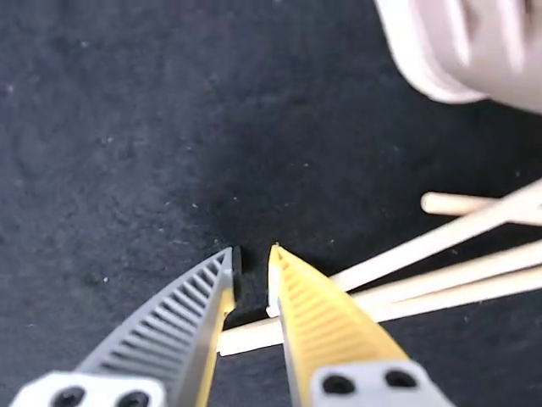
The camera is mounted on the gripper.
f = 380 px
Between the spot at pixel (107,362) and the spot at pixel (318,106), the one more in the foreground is the spot at pixel (107,362).
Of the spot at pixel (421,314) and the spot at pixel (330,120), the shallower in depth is the spot at pixel (330,120).
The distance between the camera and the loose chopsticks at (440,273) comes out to 12.0 cm.
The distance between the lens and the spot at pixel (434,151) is 10.5 cm.
